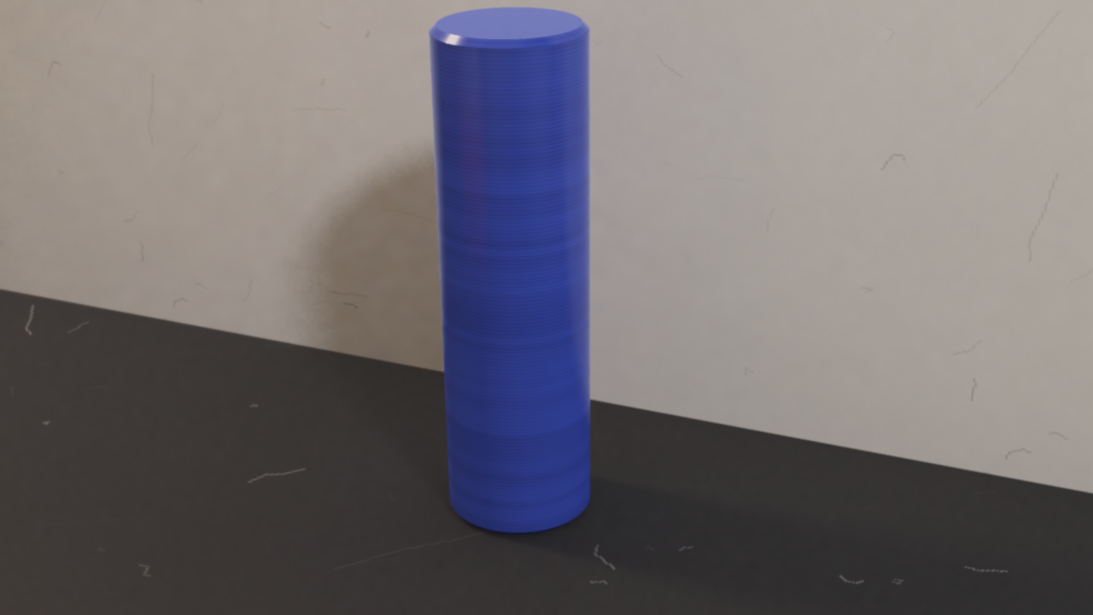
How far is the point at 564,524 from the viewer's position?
0.26 metres

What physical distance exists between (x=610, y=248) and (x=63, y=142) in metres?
0.14

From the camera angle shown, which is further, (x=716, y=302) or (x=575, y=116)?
(x=716, y=302)

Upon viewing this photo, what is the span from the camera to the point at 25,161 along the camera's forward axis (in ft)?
1.13

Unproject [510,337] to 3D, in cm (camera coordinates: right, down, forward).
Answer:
(-0.6, 0.5, 24.0)

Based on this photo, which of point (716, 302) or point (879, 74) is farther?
point (716, 302)

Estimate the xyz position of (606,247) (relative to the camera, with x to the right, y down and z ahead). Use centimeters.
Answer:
(1.2, -1.2, 28.8)

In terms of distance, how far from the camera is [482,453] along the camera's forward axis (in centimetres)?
25.0

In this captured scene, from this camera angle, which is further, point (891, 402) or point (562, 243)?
point (891, 402)

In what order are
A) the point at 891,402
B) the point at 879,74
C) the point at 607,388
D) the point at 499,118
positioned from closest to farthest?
the point at 499,118 → the point at 879,74 → the point at 891,402 → the point at 607,388

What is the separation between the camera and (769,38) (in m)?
0.26

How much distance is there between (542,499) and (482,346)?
0.101ft

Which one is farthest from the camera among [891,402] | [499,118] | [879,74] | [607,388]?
[607,388]

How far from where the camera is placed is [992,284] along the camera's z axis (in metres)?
0.26

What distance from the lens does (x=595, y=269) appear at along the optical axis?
29.1cm

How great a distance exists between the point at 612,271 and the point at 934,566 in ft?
0.28

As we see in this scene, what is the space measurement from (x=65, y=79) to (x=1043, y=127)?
0.692 ft

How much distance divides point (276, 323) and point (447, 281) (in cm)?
9.9

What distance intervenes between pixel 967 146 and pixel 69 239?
21.0 centimetres

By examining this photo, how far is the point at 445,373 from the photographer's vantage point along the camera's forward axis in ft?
0.83

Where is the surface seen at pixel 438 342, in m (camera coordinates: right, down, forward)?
(-0.023, 0.007, 0.314)

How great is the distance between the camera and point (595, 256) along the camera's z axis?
29.0 centimetres

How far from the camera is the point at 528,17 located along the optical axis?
0.770 ft
